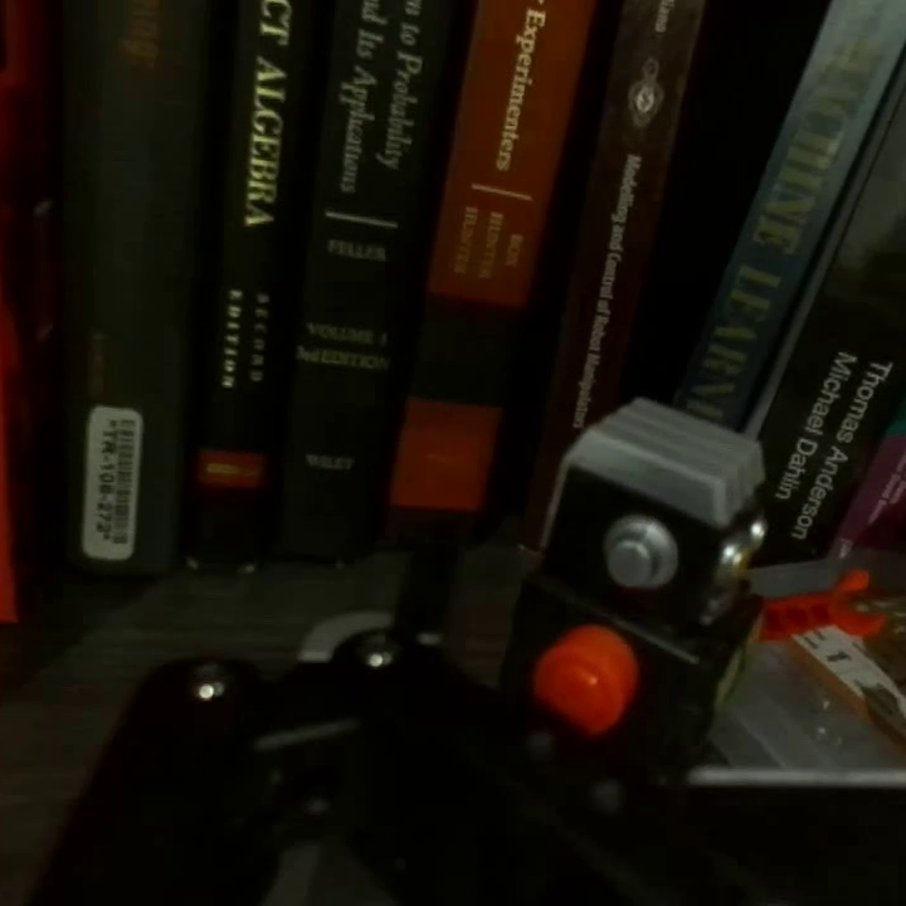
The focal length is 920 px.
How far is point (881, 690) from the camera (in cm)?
22.1
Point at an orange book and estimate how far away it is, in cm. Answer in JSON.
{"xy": [487, 281], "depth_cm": 26.3}
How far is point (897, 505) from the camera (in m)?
0.295
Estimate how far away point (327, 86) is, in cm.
22.8
